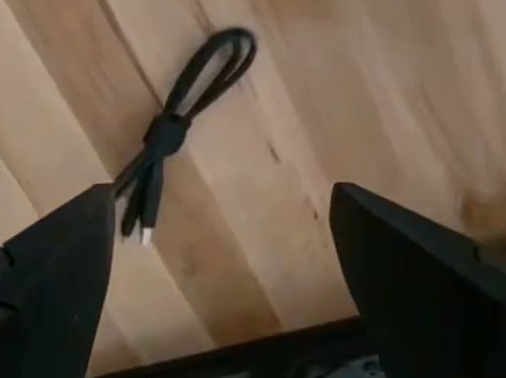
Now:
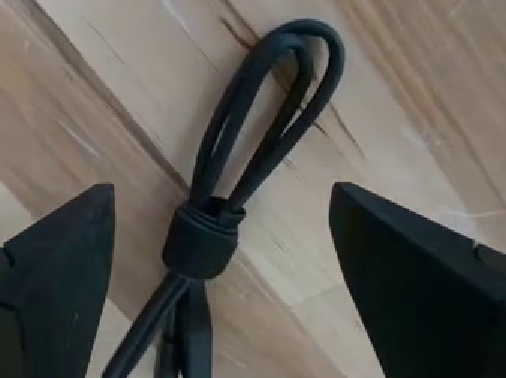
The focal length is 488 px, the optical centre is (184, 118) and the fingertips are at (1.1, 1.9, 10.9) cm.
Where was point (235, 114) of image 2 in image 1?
[195, 70]
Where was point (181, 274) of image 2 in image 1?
[151, 150]
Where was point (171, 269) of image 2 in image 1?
[146, 145]
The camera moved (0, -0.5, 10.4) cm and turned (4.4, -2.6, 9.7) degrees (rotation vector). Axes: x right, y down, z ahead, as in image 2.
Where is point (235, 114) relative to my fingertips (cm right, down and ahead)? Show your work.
Same point in image 1: (195, 70)
Lens distortion: small
With the camera's turn undone = (195, 70) rotated by (-4.4, 2.6, -9.7) degrees = (212, 104)
Disparity in x = 212 - 235 = -23 px
Pixels from centre = 212 - 184 = 28 px
Depth = (focal length · move right - pixels from centre · move ahead) / disparity = (488 · 0 - 28 · 10.4) / (-23) = (0 - 291.2) / (-23) = -291.2 / (-23) = 12.7 cm
Right of the camera = (x - centre x) · depth / focal length = (235 - 184) · 12.7 / 488 = 1.3 cm
Down from the camera = (y - centre y) · depth / focal length = (114 - 118) · 12.7 / 488 = -0.1 cm
Offset = (right, down, depth) - fingertips = (1.3, -0.1, 12.7) - (1.1, 1.9, 10.9) = (0.2, -2.0, 1.8) cm
Between the fingers? no
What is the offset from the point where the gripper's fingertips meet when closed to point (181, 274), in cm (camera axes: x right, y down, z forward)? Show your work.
Same point in image 1: (151, 150)
Lens distortion: small
With the camera's turn undone = (151, 150) rotated by (-4.4, 2.6, -9.7) degrees = (182, 191)
Disparity in y = 191 - 274 = -83 px
Pixels from centre = 191 - 118 = 73 px
Depth = (focal length · move down - pixels from centre · move ahead) / disparity = (488 · (-0.5) - 73 · 10.4) / (-83) = (-244 - 759.2) / (-83) = -1003.2 / (-83) = 12.1 cm
Right of the camera = (x - centre x) · depth / focal length = (181 - 184) · 12.1 / 488 = -0.1 cm
Down from the camera = (y - centre y) · depth / focal length = (274 - 118) · 12.1 / 488 = 3.9 cm
Offset = (right, down, depth) - fingertips = (-0.1, 3.9, 12.1) - (1.1, 1.9, 10.9) = (-1.2, 2.0, 1.2) cm
Between the fingers? no
